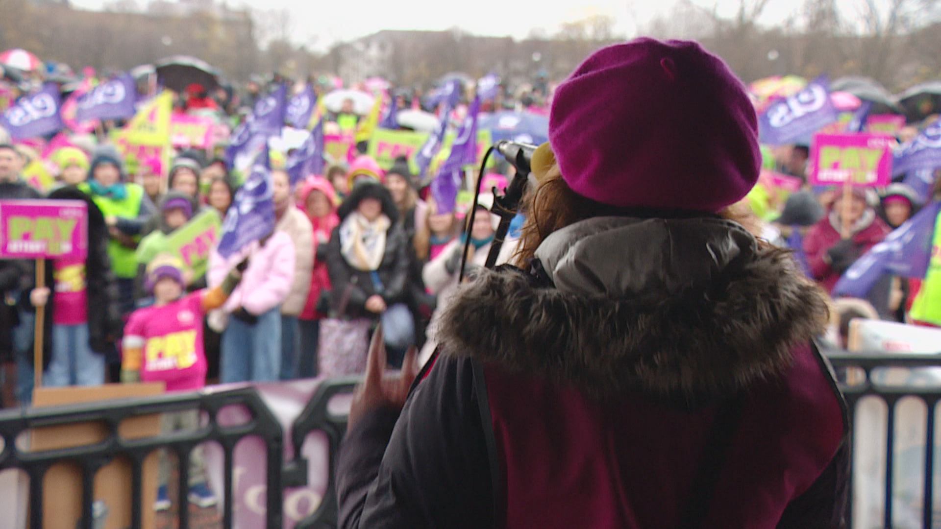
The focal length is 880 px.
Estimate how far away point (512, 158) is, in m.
1.410
